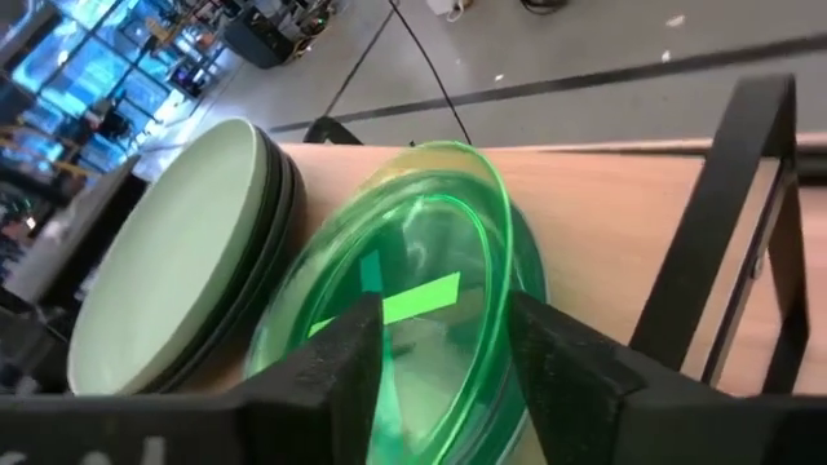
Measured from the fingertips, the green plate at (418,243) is 8.7 cm away.
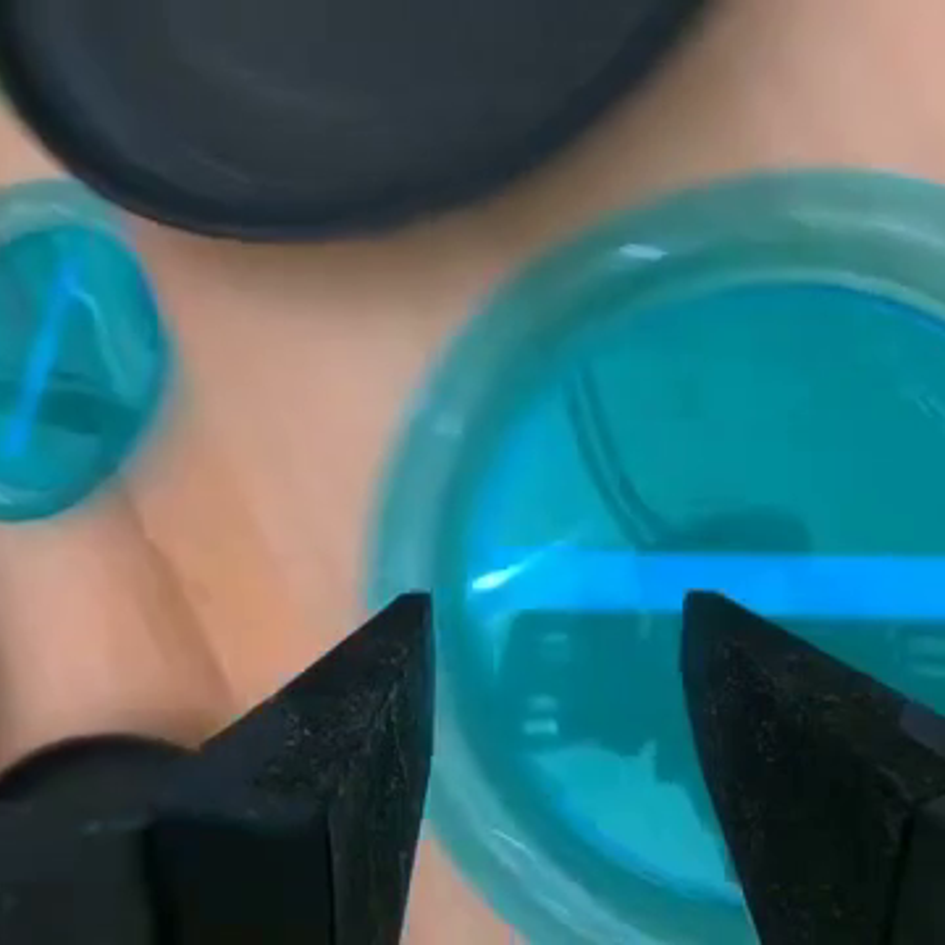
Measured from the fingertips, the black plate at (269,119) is 14.3 cm away.
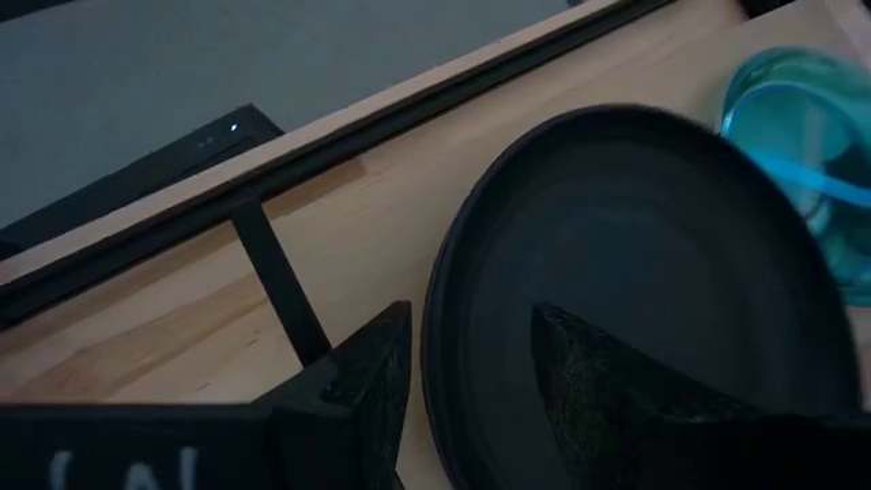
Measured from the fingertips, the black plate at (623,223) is 11.3 cm away.
